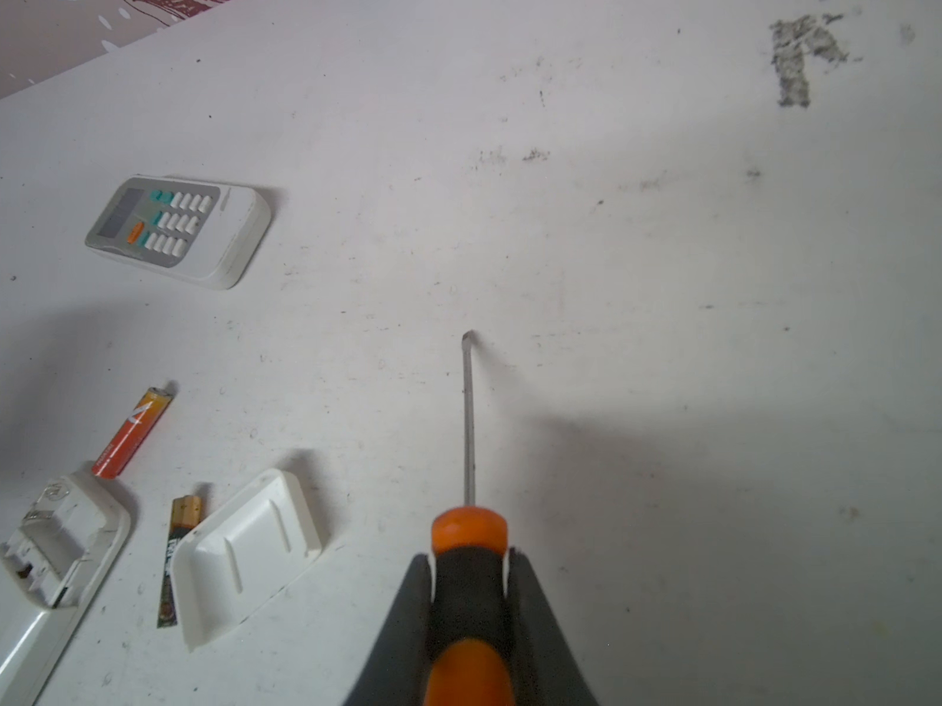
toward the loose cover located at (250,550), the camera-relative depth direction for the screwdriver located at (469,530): farther
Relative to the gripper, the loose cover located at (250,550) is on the left.
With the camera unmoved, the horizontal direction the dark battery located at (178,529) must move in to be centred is right.
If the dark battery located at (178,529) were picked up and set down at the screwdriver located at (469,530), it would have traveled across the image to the right.
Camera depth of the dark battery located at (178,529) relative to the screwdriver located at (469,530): farther.
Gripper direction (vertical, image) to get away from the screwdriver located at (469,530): down.
